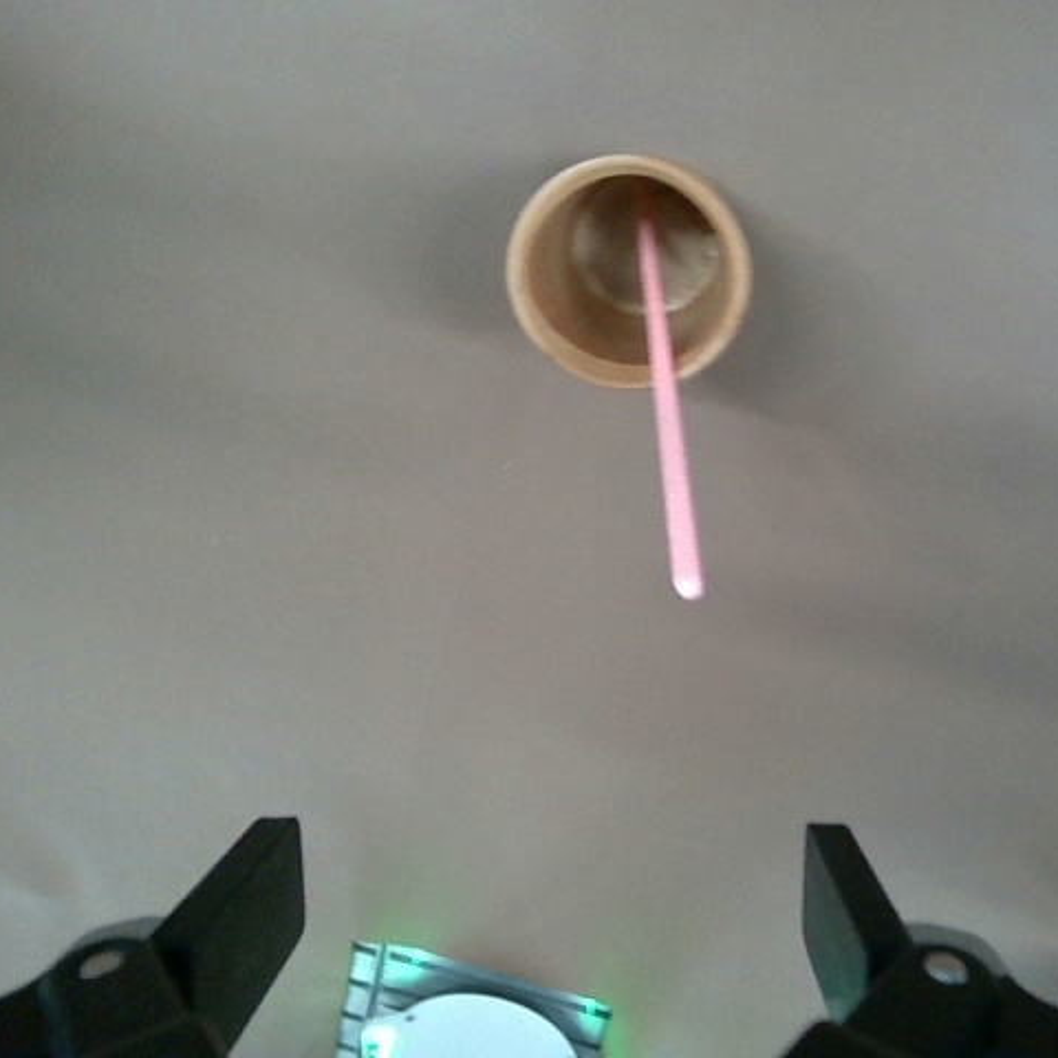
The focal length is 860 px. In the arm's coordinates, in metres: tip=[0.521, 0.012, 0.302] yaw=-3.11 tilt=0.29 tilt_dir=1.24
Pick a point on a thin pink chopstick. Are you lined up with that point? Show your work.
Thin pink chopstick: pixel (684, 549)
Spot straight below the gripper: (651, 425)
Offset right in the image ≈ 0.021 m
Offset up in the image ≈ 0.017 m, ignoring height (the point only appears below the landing spot because of the viewpoint)
Image right, in the arm's axes = (cos(yaw), sin(yaw)) = (cos(-3.11), sin(-3.11)) = (-1.000, -0.032)
Image up, in the arm's axes = (-sin(yaw), cos(yaw)) = (0.032, -1.000)
Move = offset right × image right + offset up × image up = 0.021 × (-1.000, -0.032) + 0.017 × (0.032, -1.000) = (-0.020, -0.018) m
Goal = tip + move = (0.521, 0.012) + (-0.020, -0.018) = (0.501, -0.006) m
Distance to move = √((-0.020)² + (-0.018)²) = 0.027 m
Lined up (within 0.02 m)? 0.027 ≥ 0.02, so no
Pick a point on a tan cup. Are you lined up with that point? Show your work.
Tan cup: pixel (571, 263)
Spot straight below the gripper: (651, 425)
Offset right in the image ≈ -0.034 m
Offset up in the image ≈ 0.084 m
Image right, in the arm's axes = (cos(yaw), sin(yaw)) = (cos(-3.11), sin(-3.11)) = (-1.000, -0.032)
Image up, in the arm's axes = (-sin(yaw), cos(yaw)) = (0.032, -1.000)
Move = offset right × image right + offset up × image up = -0.034 × (-1.000, -0.032) + 0.084 × (0.032, -1.000) = (0.037, -0.083) m
Goal = tip + move = (0.521, 0.012) + (0.037, -0.083) = (0.558, -0.071) m
Distance to move = √(0.037² + (-0.083)²) = 0.091 m
Lined up (within 0.02 m)? 0.091 ≥ 0.02, so no
